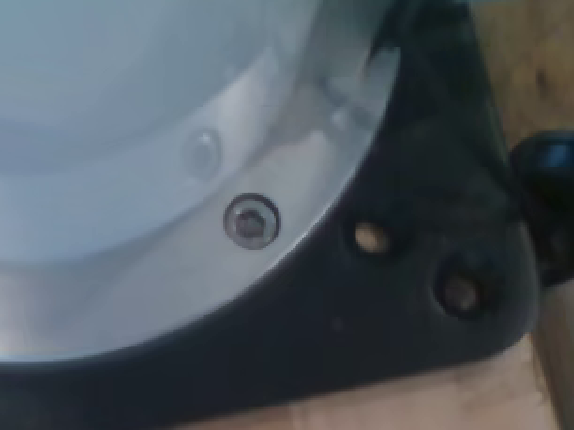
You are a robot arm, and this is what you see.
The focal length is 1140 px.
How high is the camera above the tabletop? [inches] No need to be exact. 7 inches
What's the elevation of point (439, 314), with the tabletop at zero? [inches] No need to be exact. 0 inches
